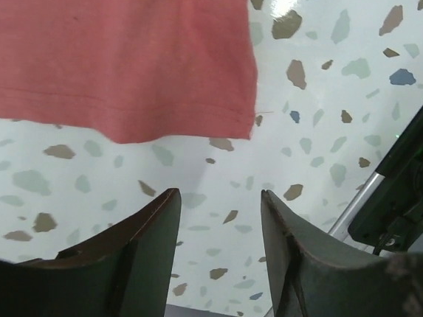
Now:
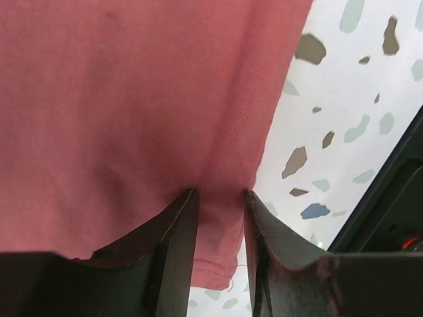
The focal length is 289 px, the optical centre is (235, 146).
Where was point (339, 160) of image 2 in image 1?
out of view
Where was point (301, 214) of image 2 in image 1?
[390, 77]
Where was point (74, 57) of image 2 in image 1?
out of view
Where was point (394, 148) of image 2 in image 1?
out of view
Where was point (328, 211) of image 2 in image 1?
[414, 80]
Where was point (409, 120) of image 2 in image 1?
out of view
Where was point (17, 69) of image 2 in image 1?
out of view
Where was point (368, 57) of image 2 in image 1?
out of view
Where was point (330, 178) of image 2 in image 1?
[420, 44]
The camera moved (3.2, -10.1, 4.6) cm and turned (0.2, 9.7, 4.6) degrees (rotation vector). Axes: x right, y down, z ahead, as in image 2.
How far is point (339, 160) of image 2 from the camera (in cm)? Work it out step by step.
Same point in image 1: out of view, so can't triangulate
Depth ≈ 17.2 cm
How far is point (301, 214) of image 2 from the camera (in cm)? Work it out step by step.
Same point in image 1: (390, 77)
Lens distortion: small
Without the rotation = (390, 77) rotated by (-0.2, -9.7, -4.6) degrees = (326, 73)
Disparity in y = 73 − 214 = -141 px
Pixels from centre = 73 − 146 = -73 px
Depth = (focal length × move down − pixels from centre × move ahead) / disparity = (289 × (-10.1) − (-73) × 4.6) / (-141) = (-2918.9 − (-335.8)) / (-141) = -2583.1 / (-141) = 18.3 cm
